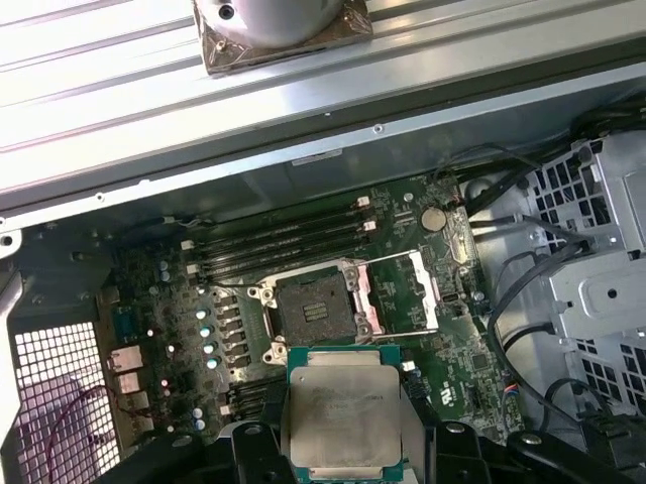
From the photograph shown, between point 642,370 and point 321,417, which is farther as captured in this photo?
point 642,370

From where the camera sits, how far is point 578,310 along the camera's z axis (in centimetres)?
24.9

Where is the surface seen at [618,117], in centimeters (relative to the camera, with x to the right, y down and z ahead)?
(19.4, -8.4, 25.9)

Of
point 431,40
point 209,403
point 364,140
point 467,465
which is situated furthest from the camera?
point 431,40

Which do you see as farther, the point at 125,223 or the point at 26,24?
the point at 26,24

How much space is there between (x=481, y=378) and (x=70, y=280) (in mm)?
313

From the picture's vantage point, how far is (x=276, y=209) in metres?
0.34

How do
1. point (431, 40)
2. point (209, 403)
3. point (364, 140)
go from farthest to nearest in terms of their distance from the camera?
point (431, 40), point (209, 403), point (364, 140)

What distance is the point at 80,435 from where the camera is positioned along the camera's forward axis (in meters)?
0.26

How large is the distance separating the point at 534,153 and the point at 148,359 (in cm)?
36.0

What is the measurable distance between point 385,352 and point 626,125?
228mm

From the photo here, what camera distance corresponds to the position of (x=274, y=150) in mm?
191

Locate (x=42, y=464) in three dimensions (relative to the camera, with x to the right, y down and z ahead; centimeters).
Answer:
(-15.6, 12.2, 22.2)

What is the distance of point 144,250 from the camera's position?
339mm

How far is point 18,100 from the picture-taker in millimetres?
372

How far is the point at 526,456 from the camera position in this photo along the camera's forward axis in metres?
0.10

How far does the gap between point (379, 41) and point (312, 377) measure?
0.33 m

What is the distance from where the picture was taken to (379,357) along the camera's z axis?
16.8cm

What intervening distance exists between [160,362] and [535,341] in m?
0.32

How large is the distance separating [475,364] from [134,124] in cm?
37.2

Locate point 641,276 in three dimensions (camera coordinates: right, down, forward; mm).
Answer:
(202, 19, 249)

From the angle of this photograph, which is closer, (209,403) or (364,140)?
(364,140)

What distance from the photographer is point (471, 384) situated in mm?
326
